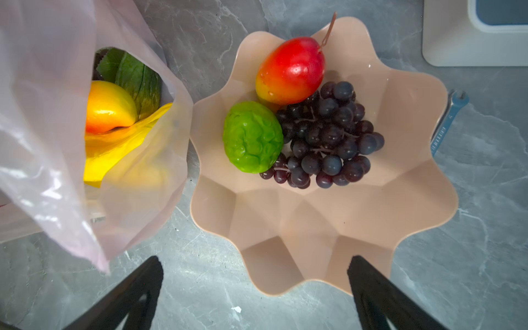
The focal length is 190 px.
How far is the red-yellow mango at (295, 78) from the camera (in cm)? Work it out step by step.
Real size ~ 5.1 cm
Edge pixels: (272, 51), (310, 95)
Apparent size = sqrt((310 - 272)**2 + (95 - 51)**2) = 58 px
Depth = focal length * real size / apparent size = 190 * 5.1 / 58 = 16.7 cm
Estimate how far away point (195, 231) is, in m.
0.259
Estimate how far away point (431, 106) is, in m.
0.174
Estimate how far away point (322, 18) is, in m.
0.244
